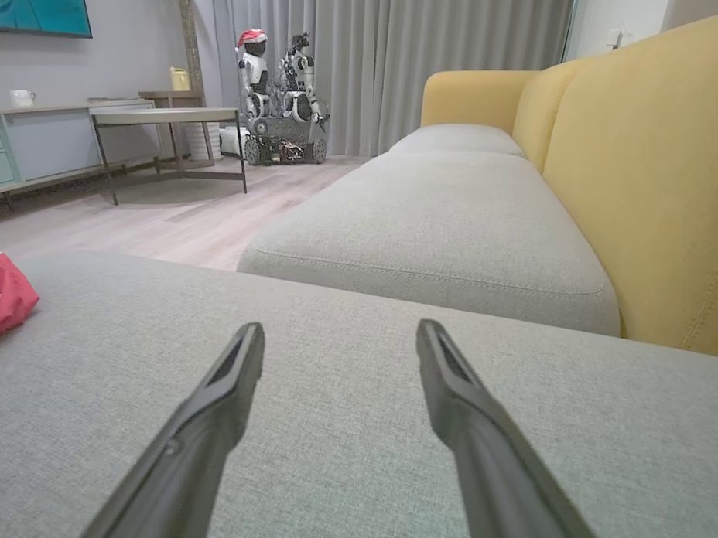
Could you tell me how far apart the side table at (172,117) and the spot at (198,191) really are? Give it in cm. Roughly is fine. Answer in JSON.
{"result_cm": 53}

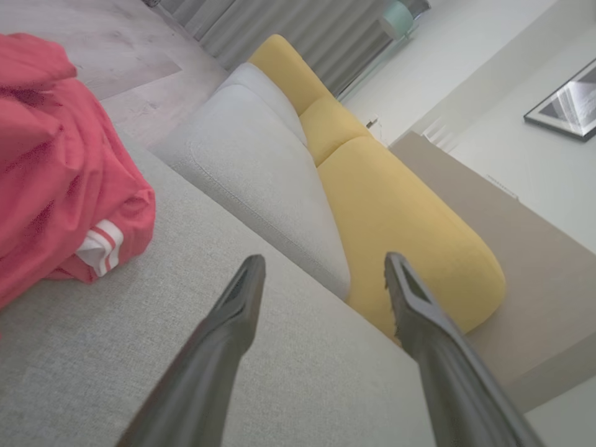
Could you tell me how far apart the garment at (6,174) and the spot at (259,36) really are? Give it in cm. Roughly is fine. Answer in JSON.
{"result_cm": 371}

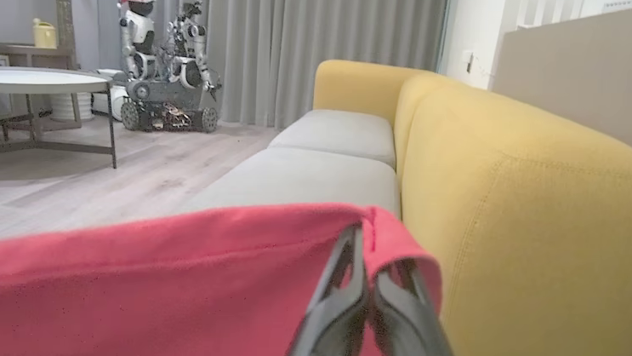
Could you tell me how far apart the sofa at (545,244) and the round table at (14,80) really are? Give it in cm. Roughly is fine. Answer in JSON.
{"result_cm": 229}

